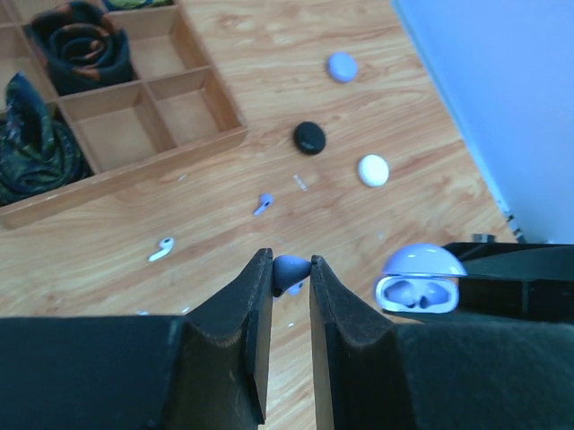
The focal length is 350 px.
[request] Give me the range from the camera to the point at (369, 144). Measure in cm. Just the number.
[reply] 55.7
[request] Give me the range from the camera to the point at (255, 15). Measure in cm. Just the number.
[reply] 52.7
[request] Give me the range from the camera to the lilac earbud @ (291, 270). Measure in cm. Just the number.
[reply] 13.8
